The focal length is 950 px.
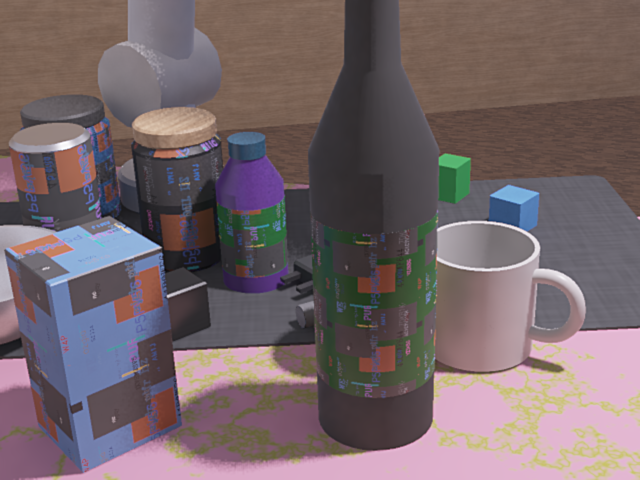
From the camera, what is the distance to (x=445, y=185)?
0.93 m

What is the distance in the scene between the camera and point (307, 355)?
697mm

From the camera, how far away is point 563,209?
0.91 meters

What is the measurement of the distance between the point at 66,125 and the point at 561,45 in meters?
3.36

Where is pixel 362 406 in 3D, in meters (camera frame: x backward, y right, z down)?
(-0.581, 0.026, 0.102)

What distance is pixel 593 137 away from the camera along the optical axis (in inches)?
140.22

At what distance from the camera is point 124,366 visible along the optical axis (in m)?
0.58

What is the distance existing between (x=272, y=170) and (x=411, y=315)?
0.789 feet

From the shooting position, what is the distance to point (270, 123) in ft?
12.46

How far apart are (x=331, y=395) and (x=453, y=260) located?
0.563 feet

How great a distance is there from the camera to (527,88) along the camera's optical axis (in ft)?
12.86

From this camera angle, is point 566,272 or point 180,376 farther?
point 566,272

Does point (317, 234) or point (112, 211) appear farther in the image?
point (112, 211)

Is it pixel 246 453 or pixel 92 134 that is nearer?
pixel 246 453

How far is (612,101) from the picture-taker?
395.3 cm

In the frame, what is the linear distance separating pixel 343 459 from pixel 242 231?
0.768ft

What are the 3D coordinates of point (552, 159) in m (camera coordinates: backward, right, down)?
(-3.368, 0.826, -0.286)

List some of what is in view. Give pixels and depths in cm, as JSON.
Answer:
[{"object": "bottle", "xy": [251, 217], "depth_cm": 75.1}, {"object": "cube", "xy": [514, 207], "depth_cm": 85.3}]
